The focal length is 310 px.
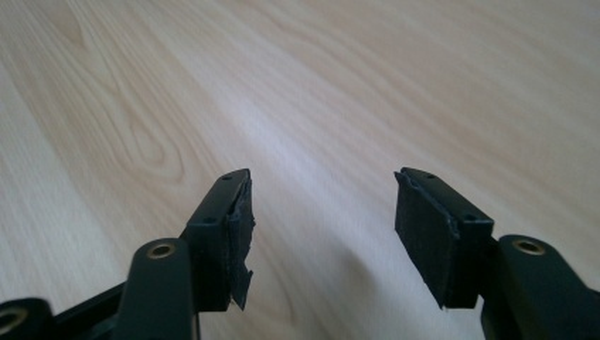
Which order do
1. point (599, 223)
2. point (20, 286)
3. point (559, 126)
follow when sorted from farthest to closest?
point (559, 126)
point (599, 223)
point (20, 286)

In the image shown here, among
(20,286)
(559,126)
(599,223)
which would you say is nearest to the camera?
(20,286)

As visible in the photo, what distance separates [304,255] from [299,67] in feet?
0.370

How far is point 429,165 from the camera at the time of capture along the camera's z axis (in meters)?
0.153

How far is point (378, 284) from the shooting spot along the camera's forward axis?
0.121 m

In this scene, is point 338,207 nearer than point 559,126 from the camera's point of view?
Yes

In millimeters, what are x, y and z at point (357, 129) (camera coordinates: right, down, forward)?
(30, -21, 161)

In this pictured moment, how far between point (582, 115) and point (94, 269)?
261 mm

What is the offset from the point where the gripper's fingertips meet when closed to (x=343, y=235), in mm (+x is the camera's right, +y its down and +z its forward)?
(10, 21, 18)

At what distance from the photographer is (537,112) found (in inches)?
7.01

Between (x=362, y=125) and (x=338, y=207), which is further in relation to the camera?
(x=362, y=125)

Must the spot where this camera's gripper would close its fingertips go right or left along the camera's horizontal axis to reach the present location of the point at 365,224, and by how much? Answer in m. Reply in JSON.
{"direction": "right", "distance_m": 0.020}

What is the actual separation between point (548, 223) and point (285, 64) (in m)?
0.157

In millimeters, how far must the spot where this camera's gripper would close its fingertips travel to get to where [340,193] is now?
30

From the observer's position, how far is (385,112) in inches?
6.65

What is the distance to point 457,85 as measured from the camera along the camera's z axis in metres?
0.185

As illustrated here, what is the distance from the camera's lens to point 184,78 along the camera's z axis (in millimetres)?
171

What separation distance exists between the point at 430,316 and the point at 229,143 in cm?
11.3

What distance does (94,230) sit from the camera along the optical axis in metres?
0.123

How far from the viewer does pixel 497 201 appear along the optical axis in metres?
0.144

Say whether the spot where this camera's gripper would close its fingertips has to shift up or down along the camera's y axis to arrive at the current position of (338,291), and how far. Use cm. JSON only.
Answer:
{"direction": "down", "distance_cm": 4.0}

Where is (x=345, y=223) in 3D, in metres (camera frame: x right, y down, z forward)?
(0.020, 0.023, 0.133)

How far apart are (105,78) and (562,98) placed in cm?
26.7

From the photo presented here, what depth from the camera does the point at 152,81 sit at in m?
0.168

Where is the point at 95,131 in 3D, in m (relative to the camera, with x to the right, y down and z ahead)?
(-0.099, -0.019, 0.148)

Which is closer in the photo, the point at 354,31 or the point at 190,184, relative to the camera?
the point at 190,184

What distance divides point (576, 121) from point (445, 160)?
92 mm
